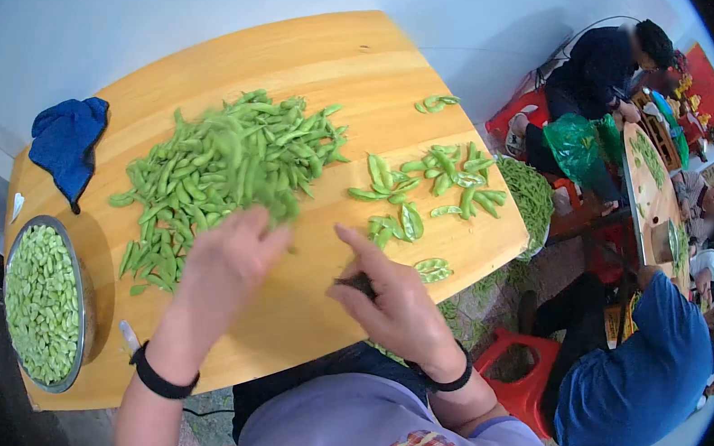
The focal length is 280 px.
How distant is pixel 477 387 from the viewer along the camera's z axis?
0.880 feet

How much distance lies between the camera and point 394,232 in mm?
339

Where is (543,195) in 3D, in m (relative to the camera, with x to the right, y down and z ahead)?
(0.772, -0.116, 0.955)

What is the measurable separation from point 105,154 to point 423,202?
0.515 metres

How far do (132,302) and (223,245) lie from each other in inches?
8.52

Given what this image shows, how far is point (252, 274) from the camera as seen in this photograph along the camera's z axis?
19.1 centimetres

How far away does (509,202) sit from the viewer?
15.80 inches

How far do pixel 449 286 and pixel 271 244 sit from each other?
0.802ft

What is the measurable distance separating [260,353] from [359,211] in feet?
0.703

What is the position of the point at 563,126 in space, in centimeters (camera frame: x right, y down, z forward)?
(87.1, -39.9, 87.2)

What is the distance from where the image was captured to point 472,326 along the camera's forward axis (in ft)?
3.557

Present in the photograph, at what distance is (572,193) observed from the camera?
53.25 inches

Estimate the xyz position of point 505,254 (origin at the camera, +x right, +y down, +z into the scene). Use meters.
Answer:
(0.227, 0.047, 0.378)

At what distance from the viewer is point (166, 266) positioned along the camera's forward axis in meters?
0.278

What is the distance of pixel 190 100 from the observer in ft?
1.193

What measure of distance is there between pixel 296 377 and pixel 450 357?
0.261 m

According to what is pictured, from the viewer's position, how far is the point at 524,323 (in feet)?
3.743
